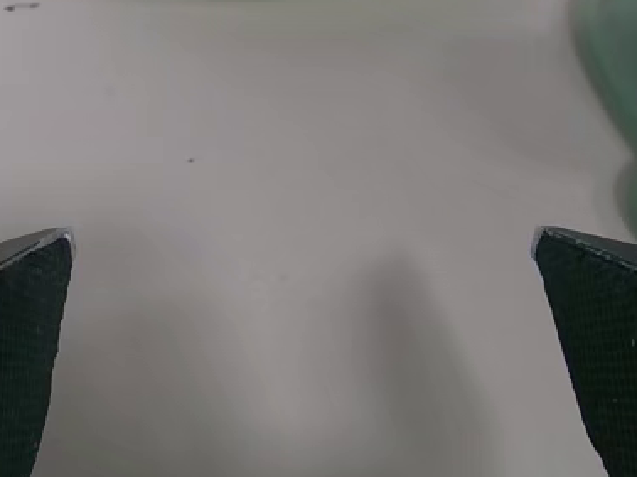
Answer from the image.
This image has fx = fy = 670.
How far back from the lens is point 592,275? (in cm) 9.1 centimetres from the camera.
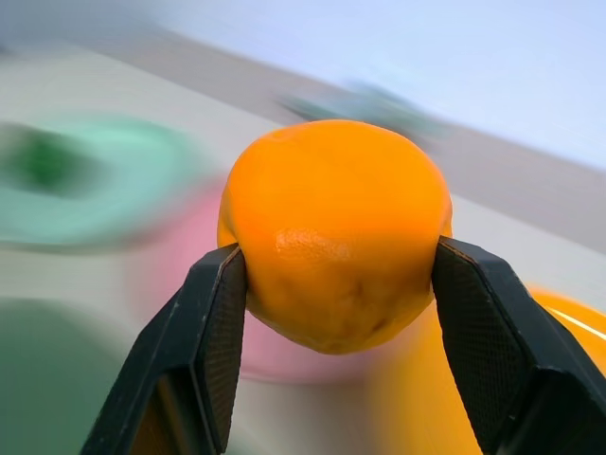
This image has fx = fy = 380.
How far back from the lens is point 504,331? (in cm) 6.4 centimetres from the camera.
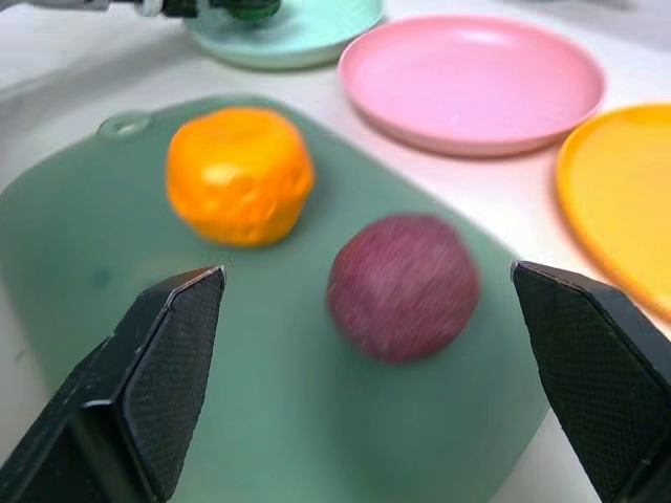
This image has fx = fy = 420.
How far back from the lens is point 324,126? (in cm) 30.7 centimetres from the camera.
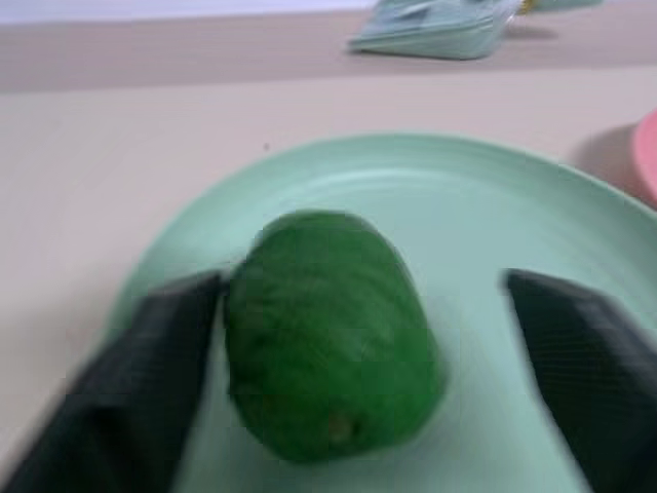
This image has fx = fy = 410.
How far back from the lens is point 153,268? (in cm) 14.7 centimetres from the camera.
